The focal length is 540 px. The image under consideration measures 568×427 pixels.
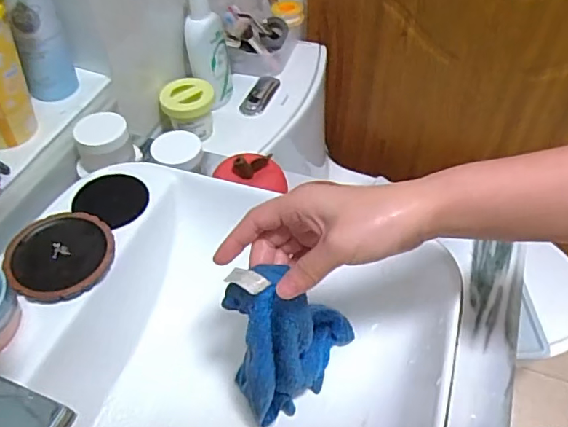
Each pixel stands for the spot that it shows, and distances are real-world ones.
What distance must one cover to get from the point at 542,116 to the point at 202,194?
0.87 metres

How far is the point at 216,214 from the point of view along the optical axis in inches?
21.62

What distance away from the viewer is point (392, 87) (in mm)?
1194

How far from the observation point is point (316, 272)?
340 mm

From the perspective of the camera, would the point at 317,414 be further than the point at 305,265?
Yes

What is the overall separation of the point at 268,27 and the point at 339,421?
744mm

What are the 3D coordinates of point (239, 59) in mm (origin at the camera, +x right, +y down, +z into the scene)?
(-80, -278, 978)

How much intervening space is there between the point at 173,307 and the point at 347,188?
270 millimetres

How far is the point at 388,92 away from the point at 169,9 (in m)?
0.55

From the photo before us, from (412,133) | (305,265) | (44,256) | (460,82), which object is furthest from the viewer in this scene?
(412,133)

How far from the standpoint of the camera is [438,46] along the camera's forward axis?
109.7cm

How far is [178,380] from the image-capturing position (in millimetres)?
516

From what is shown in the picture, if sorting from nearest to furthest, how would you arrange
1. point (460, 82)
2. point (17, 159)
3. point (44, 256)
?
point (44, 256) → point (17, 159) → point (460, 82)

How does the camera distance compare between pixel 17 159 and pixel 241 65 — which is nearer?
pixel 17 159

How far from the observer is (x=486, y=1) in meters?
1.00

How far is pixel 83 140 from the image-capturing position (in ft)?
1.95

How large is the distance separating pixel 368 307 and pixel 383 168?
0.86 meters

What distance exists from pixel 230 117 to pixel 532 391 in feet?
3.64

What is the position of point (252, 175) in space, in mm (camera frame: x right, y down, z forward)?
(-35, -41, 596)

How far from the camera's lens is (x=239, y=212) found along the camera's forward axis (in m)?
0.55

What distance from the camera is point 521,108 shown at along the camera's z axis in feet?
3.71

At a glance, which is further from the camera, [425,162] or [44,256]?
[425,162]

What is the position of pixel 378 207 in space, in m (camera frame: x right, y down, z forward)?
(0.058, -0.004, 0.333)
